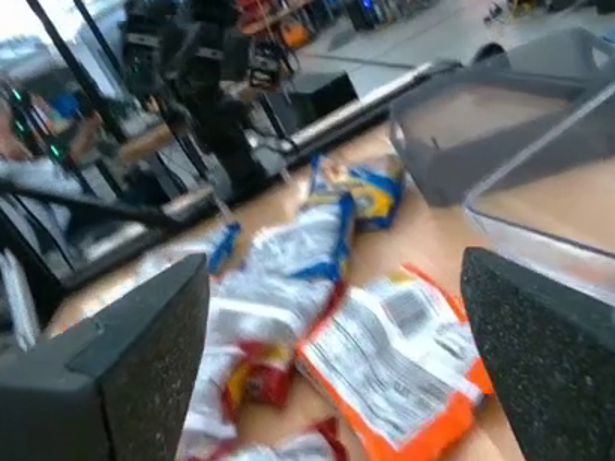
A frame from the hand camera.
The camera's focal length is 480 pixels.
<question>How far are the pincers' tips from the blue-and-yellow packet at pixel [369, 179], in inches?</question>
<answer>16.4 inches.</answer>
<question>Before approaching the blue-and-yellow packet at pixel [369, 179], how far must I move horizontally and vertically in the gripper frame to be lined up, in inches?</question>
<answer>Right: 2.9 inches and down: 4.4 inches.</answer>
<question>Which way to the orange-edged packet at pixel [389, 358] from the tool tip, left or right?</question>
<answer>Right.</answer>
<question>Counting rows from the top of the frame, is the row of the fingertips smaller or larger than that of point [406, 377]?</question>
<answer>Smaller.</answer>
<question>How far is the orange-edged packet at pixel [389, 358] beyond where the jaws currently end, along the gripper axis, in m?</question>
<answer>0.150 metres.</answer>
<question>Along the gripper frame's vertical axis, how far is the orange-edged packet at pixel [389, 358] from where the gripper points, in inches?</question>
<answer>Down: 5.7 inches.</answer>
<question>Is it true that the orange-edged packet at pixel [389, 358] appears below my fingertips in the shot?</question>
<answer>Yes.</answer>
